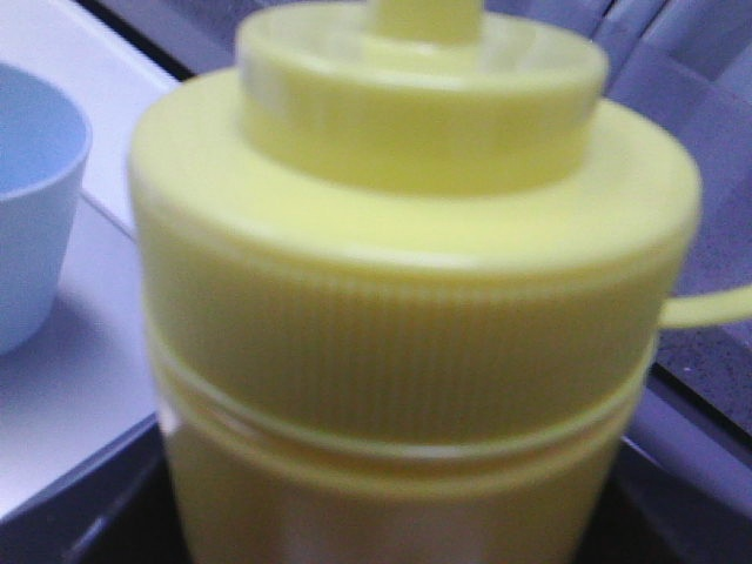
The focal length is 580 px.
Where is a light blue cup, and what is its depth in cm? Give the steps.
Location: (45, 132)
Endpoints: (45, 82), (45, 319)
Span in pixels = 319 − 82 = 237 px
True span ≈ 8.2 cm
Depth = focal length × true span ÷ span in pixels = 580 × 8.2 ÷ 237 = 20.1 cm
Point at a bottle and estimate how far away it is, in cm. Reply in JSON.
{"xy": [414, 243], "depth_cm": 4.5}
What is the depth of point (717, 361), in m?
0.297
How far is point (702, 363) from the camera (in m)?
0.301
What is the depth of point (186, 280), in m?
0.050
